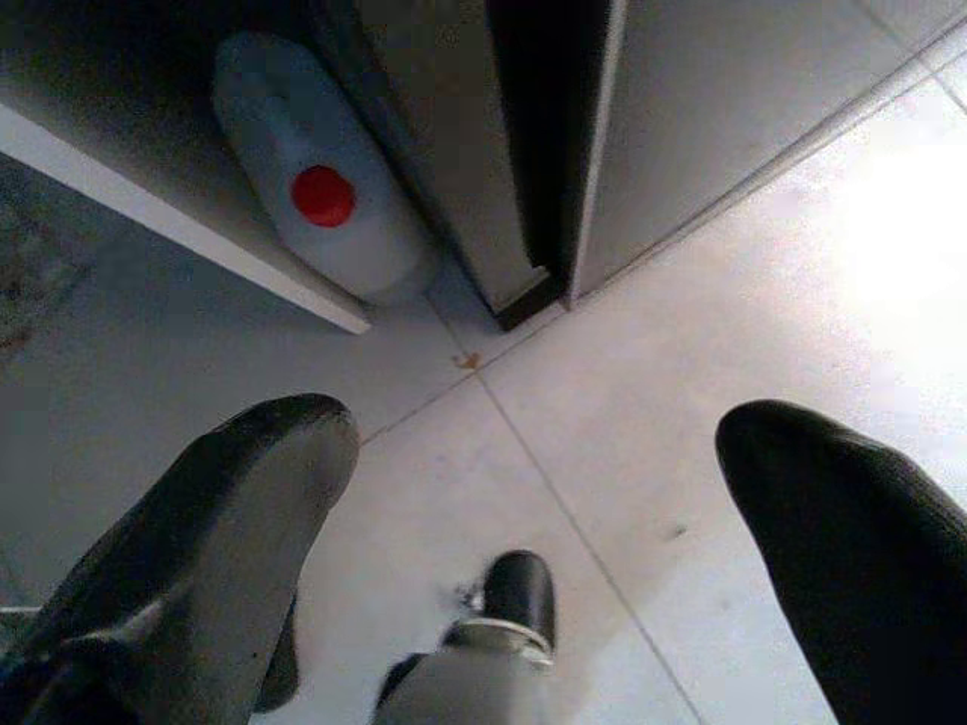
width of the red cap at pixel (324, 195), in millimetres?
approx. 46 millimetres
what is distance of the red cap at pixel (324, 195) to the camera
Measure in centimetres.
approx. 44.9 centimetres
